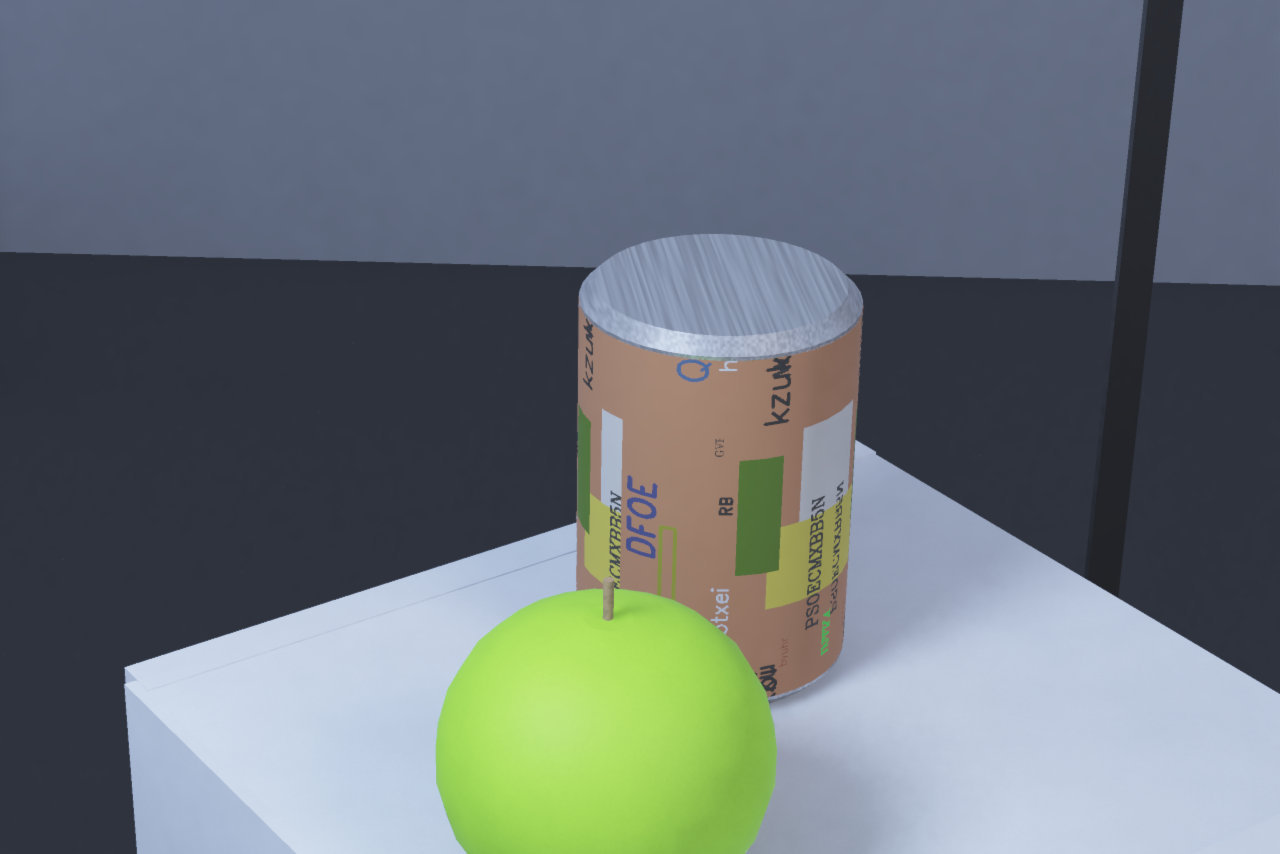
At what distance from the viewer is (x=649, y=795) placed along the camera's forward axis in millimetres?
617

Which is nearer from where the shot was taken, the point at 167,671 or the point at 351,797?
the point at 351,797

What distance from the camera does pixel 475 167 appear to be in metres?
4.012

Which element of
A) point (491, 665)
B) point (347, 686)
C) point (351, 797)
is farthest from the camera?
point (347, 686)

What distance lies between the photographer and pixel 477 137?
13.093 feet

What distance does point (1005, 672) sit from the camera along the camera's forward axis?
763 mm

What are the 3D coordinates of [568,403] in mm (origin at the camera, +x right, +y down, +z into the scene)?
(-94, -31, 3671)

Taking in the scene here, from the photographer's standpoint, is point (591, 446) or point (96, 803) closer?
point (591, 446)

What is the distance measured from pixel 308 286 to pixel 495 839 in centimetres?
341.0

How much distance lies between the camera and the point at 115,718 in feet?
9.740

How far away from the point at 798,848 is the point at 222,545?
2679mm

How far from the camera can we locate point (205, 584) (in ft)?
10.589

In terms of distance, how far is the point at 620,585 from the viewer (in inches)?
28.80

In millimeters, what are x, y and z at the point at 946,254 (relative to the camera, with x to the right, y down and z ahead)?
(447, -251, 4054)

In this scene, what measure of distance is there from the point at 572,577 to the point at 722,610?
0.298 feet

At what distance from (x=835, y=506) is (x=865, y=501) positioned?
0.122 m

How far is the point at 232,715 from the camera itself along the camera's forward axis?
0.736m
